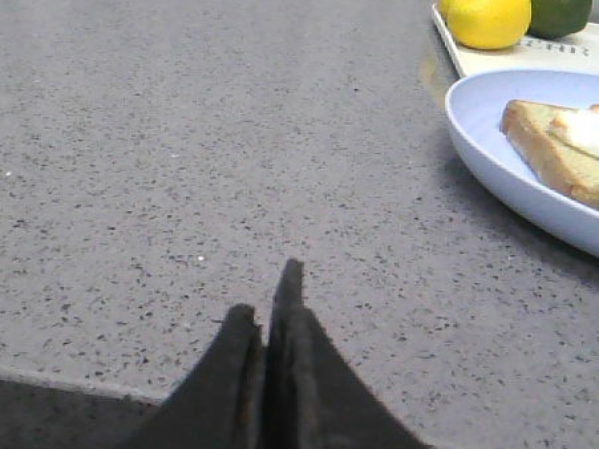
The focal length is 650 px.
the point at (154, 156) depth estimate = 31.1 cm
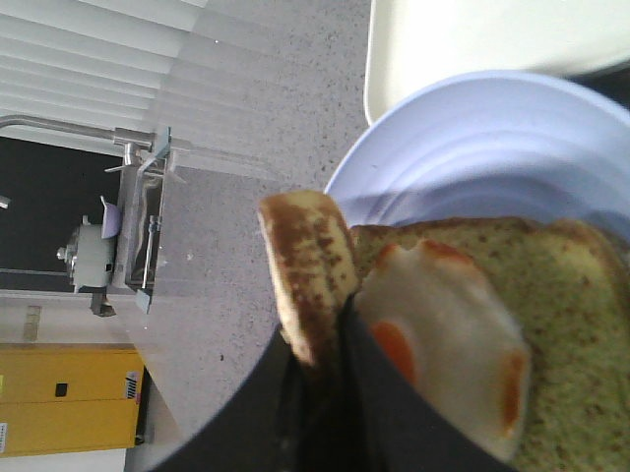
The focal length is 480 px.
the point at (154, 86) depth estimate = 118.1 cm
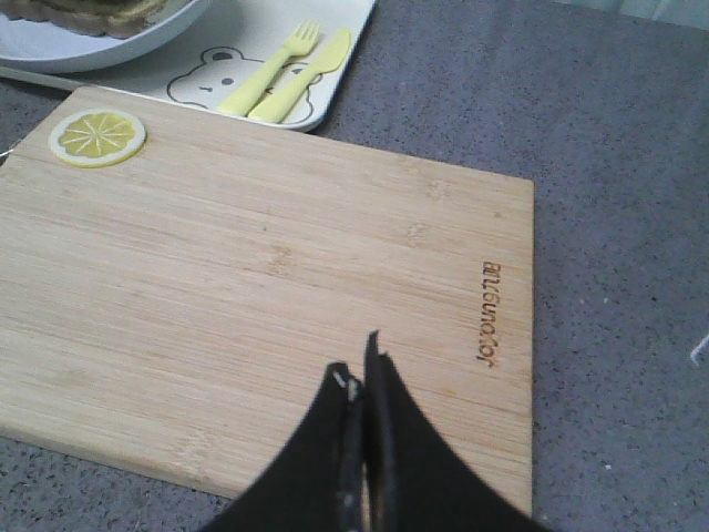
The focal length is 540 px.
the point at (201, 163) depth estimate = 35.2 cm
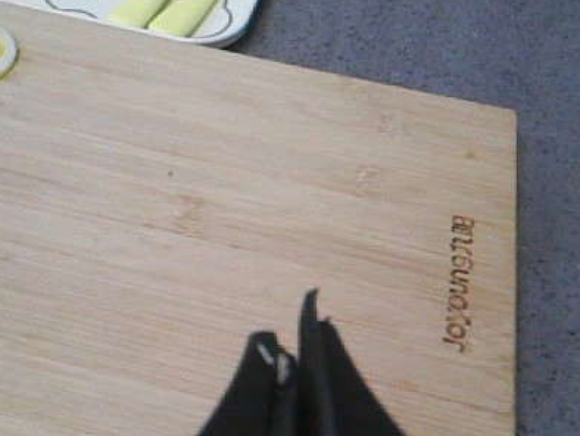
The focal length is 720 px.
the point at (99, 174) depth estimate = 32.3 cm
